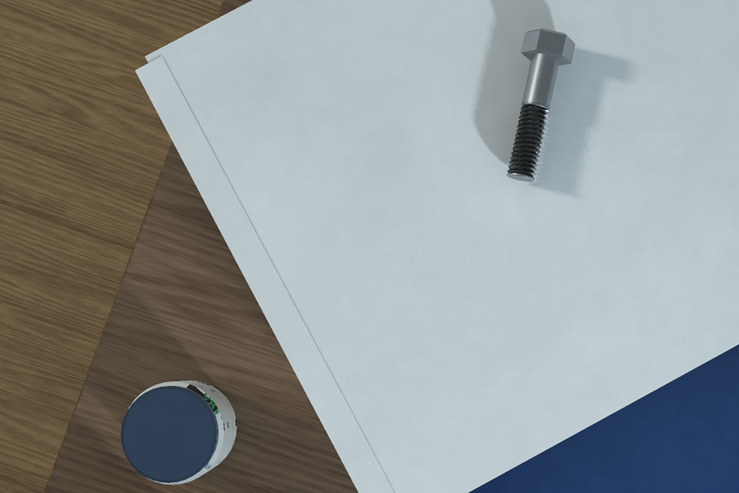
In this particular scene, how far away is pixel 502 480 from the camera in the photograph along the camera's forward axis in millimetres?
623

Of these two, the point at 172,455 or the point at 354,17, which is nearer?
the point at 354,17

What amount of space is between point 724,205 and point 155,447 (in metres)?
0.459

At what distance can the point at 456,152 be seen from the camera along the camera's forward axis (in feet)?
1.746

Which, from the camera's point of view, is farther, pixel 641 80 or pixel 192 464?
pixel 192 464

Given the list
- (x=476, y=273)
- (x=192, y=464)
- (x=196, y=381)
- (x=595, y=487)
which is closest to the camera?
(x=476, y=273)

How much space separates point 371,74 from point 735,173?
6.24 inches

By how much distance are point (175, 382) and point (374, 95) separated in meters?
0.398

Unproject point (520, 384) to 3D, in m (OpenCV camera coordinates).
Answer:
(0.062, 0.057, 0.523)

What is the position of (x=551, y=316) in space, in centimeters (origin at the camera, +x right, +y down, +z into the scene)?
(7.6, 2.9, 52.6)

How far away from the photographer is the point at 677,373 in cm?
52.3

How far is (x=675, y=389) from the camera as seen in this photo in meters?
0.627

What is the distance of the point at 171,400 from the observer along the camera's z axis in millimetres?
853

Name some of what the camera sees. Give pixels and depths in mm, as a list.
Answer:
- bolt [537, 97]: 519 mm

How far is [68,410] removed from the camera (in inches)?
69.28

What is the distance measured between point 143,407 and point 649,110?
44.9cm

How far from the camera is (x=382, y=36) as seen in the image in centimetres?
53.7

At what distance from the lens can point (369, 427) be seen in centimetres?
52.1
